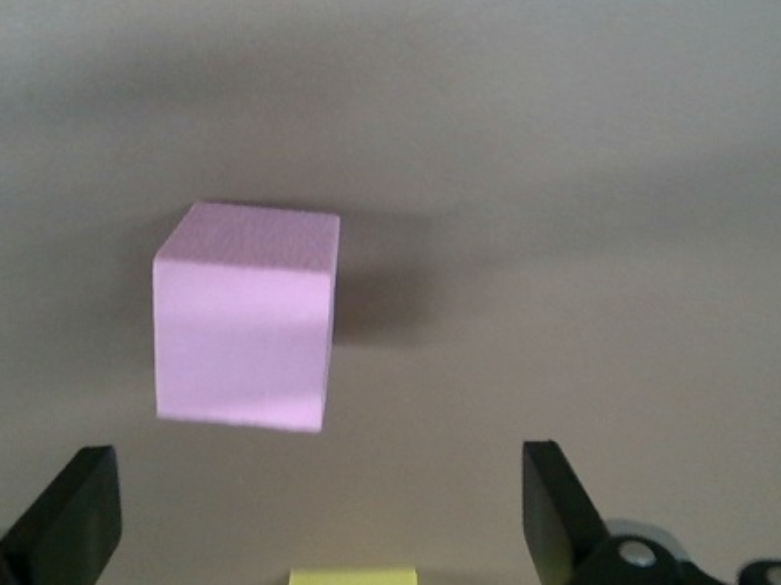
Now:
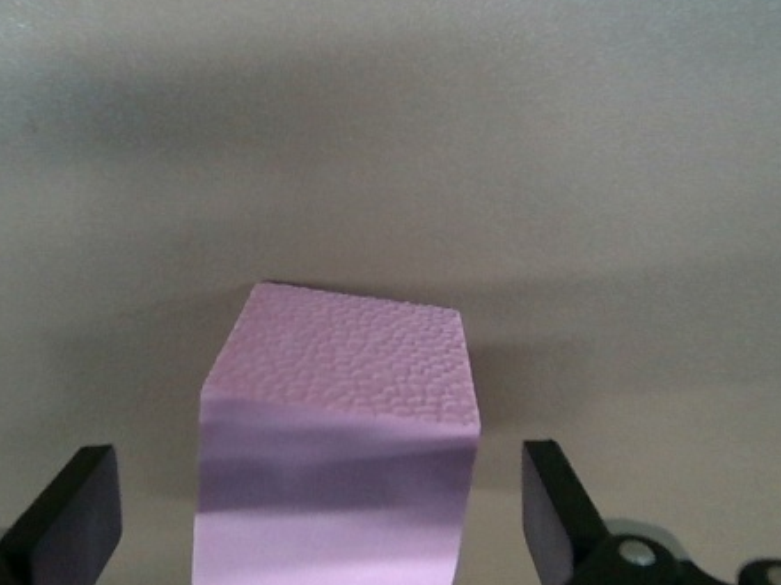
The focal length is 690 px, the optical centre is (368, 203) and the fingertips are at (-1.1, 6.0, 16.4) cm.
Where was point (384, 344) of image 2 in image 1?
[279, 234]
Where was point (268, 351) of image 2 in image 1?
[200, 239]
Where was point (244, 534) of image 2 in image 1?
[184, 349]
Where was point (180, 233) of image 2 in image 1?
[140, 169]
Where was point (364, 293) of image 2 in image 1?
[274, 206]
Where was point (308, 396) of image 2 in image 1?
[222, 261]
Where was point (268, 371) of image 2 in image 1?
[198, 249]
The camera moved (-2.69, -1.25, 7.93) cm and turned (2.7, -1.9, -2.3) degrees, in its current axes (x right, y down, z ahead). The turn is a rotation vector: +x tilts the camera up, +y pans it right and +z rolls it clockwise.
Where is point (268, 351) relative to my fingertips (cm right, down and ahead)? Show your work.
In image 1: (200, 239)
Lens distortion: small
Corrected for the turn = (200, 239) rotated by (-2.7, 1.9, 2.3) degrees = (222, 265)
Parallax in y = 265 - 351 = -86 px
Pixels from centre = 265 - 203 = 62 px
Depth = (focal length · move down - pixels from centre · move ahead) / parallax = (690 · (-1.25) - 62 · 7.93) / (-86) = (-862.5 - 491.66) / (-86) = -1354.16 / (-86) = 15.7 cm
Right of the camera = (x - centre x) · depth / focal length = (268 - 368) · 15.7 / 690 = -2.3 cm
Down from the camera = (y - centre y) · depth / focal length = (351 - 203) · 15.7 / 690 = 3.4 cm
From the fingertips = (right, down, depth) - fingertips = (-2.3, 3.4, 15.7) - (-1.1, 6.0, 16.4) = (-1.2, -2.6, -0.7) cm
Would closing now pinch that exact spot? no
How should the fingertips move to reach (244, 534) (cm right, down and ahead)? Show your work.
In image 1: (184, 349)
Lens distortion: small
Corrected for the turn = (184, 349) rotated by (-2.7, 1.9, 2.3) degrees = (200, 375)
Parallax in y = 375 - 534 = -159 px
Pixels from centre = 375 - 203 = 172 px
Depth = (focal length · move down - pixels from centre · move ahead) / parallax = (690 · (-1.25) - 172 · 7.93) / (-159) = (-862.5 - 1363.96) / (-159) = -2226.46 / (-159) = 14.0 cm
Right of the camera = (x - centre x) · depth / focal length = (244 - 368) · 14.0 / 690 = -2.5 cm
Down from the camera = (y - centre y) · depth / focal length = (534 - 203) · 14.0 / 690 = 6.7 cm
From the fingertips = (right, down, depth) - fingertips = (-2.5, 6.7, 14.0) - (-1.1, 6.0, 16.4) = (-1.4, 0.7, -2.4) cm
Would closing now pinch that exact spot? yes
